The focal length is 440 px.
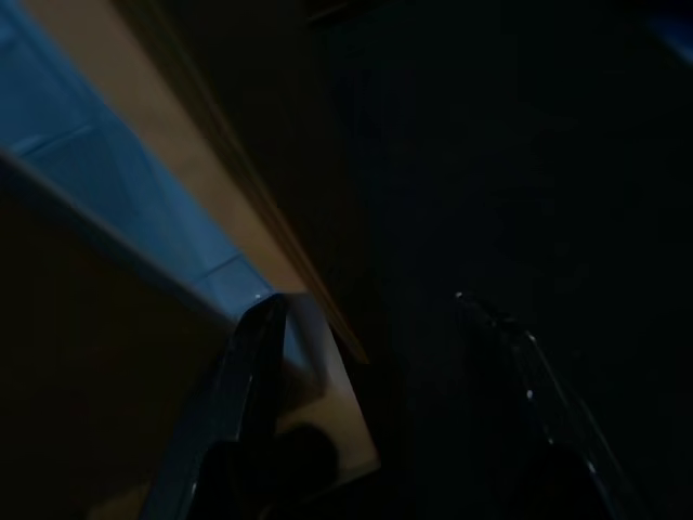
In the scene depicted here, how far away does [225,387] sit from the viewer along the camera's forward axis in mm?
74

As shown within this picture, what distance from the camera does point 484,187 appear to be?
0.85 metres

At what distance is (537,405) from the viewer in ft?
0.24

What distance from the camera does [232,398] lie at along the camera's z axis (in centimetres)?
7.3

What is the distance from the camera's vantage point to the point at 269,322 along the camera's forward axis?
9.0 centimetres

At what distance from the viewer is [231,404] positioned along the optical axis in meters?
0.07
